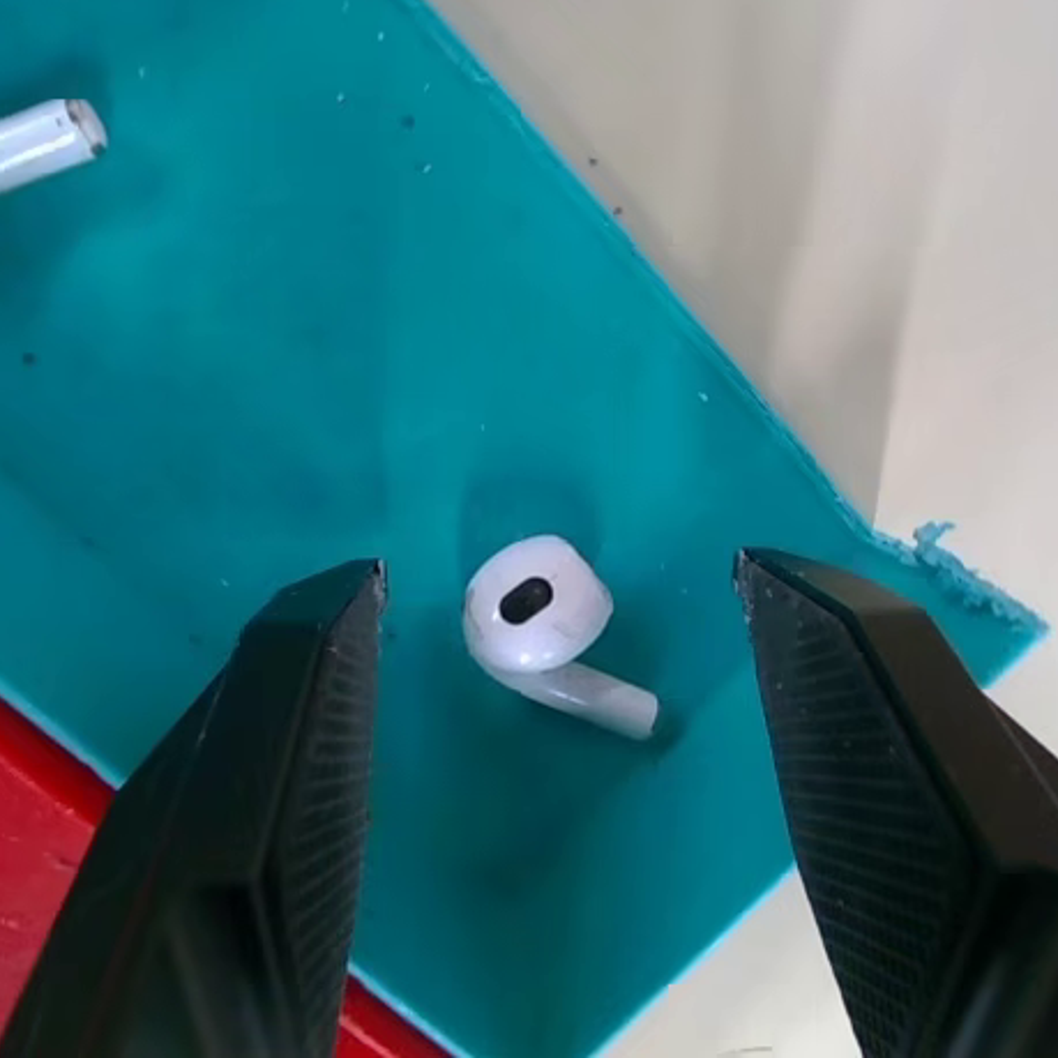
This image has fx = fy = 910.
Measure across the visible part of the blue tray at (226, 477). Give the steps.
True size ~ 8.9 cm
Endpoints: (4, 696), (555, 155)
Size in the image = sqrt((555 - 4)**2 + (696 - 155)**2) = 772 px
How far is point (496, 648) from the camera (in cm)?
11.5
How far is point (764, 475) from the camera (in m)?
0.130
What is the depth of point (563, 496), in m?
0.127
